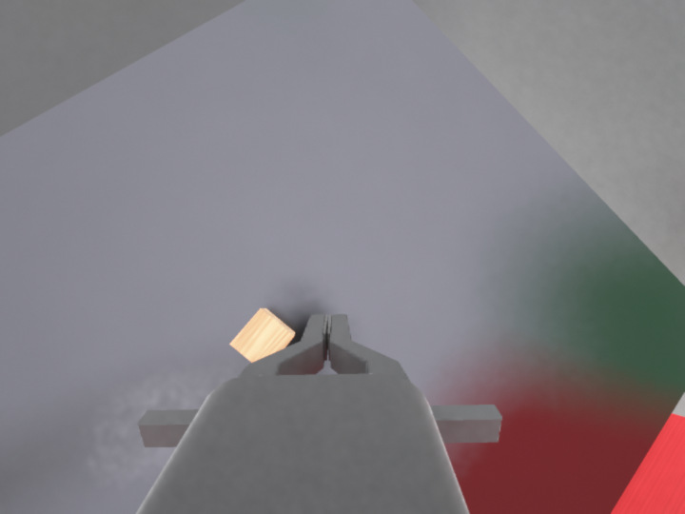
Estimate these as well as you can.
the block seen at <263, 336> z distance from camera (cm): 19.6
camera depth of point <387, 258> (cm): 25.1
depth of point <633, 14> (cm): 138.5
